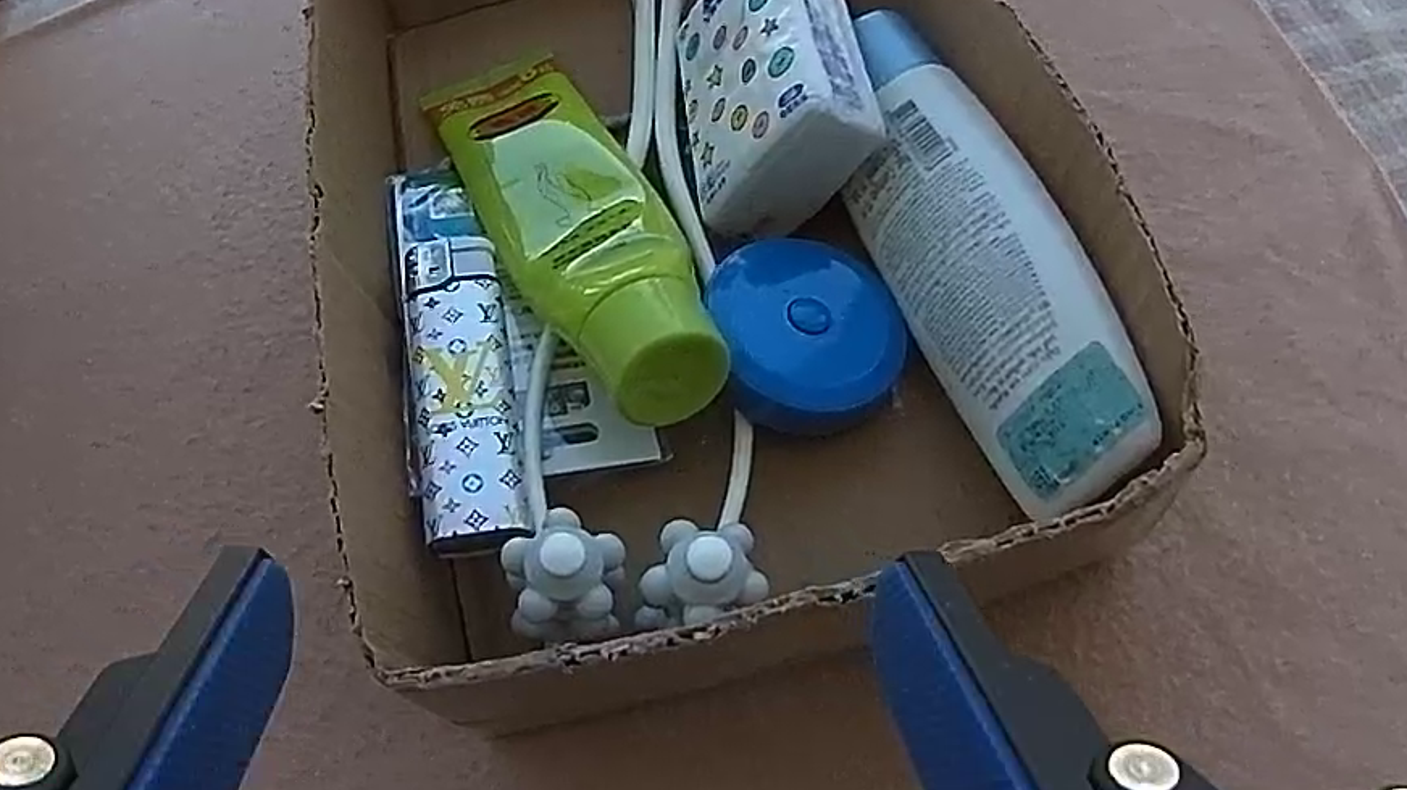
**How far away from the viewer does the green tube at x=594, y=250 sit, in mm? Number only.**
233

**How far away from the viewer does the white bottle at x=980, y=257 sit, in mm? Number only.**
205

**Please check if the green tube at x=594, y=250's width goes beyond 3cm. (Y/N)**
Y.

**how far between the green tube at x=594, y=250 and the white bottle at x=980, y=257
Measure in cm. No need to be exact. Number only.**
9

